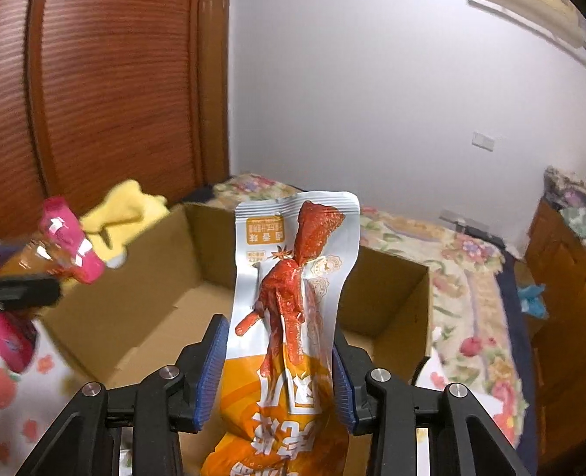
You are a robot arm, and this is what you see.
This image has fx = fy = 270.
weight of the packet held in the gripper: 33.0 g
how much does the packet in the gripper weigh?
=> the packet in the gripper weighs 33.0 g.
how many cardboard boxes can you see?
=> just one
How far does the camera sit from the spot at [451, 283]?
=> 794 millimetres
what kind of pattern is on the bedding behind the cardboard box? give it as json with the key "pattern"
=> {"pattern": "floral"}
Work out how far the box at pixel [386, 287] is from the camera's viewpoint.
=> 265 millimetres
Guess how far the spot at pixel [63, 243] is from the lens.
=> 100 millimetres
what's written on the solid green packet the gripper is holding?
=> the packet in the gripper isn't solid green, it's mostly orange and white with reddish-brown parts.
Find the distance between the spot at [271, 280] and the camera.
=> 107 millimetres
